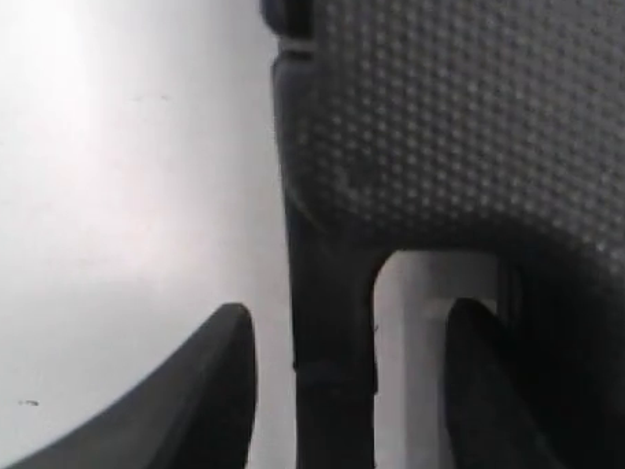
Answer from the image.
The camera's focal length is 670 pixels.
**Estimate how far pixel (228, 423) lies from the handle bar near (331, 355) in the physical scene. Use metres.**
0.026 metres

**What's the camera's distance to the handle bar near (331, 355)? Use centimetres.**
12.0 centimetres

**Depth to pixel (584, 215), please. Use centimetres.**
8.2 centimetres

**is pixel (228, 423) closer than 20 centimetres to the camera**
yes

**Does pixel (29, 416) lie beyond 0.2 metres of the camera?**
no

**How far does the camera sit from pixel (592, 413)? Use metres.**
0.079 metres

